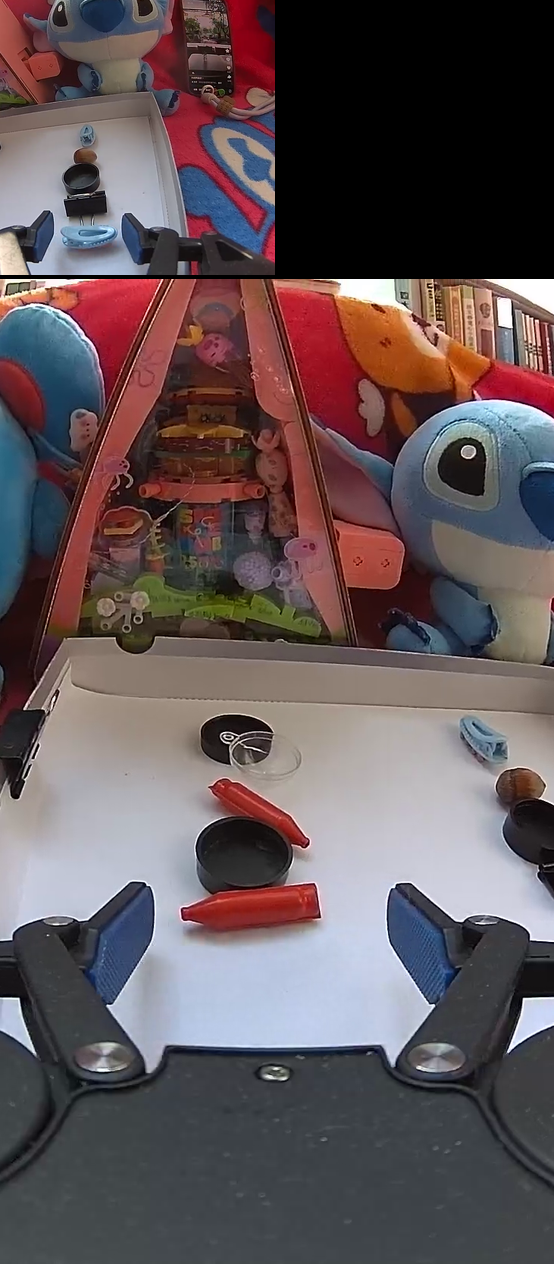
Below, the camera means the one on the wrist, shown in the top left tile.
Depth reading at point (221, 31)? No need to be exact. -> roughly 34 centimeters
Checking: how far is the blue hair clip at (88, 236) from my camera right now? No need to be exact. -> roughly 15 centimeters
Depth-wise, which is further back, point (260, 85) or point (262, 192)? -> point (260, 85)
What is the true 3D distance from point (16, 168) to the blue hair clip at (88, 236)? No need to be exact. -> roughly 13 centimeters
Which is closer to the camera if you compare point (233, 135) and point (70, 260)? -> point (70, 260)
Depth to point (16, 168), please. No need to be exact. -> roughly 23 centimeters
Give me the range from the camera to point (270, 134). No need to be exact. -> roughly 26 centimeters
